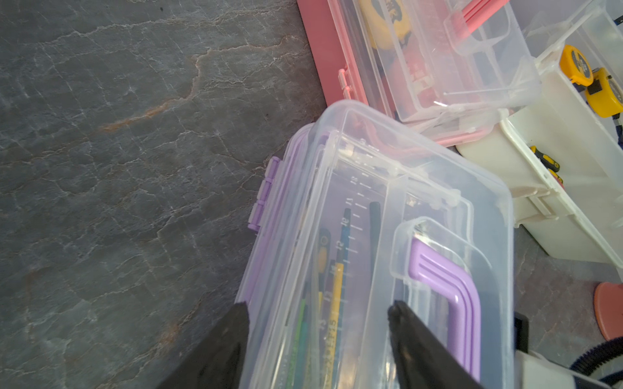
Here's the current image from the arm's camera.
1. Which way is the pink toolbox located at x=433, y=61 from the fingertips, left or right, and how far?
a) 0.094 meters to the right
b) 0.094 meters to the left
a)
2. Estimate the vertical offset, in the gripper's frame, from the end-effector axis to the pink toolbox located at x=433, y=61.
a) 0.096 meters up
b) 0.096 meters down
a)
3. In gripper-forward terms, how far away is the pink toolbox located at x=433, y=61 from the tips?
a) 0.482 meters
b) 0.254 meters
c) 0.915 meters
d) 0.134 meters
d)
